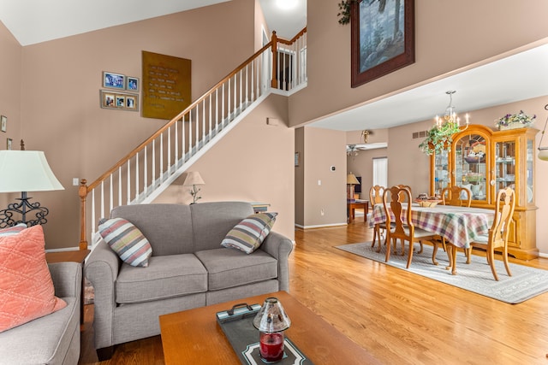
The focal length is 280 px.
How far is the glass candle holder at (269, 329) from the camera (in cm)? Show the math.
Opposite edges: (266, 298), (280, 359)
Actual size ≈ 24.2 cm
Size in the image = √((280 − 266)² + (359 − 298)²) = 63 px
Depth = focal length × actual size ÷ size in the image = 280 × 24.2 ÷ 63 = 107.6 cm
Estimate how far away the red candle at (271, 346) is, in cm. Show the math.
Opposite edges: (271, 332), (271, 362)
Actual size ≈ 11.3 cm
Size in the image = 362 − 332 = 30 px
Depth = focal length × actual size ÷ size in the image = 280 × 11.3 ÷ 30 = 105.5 cm
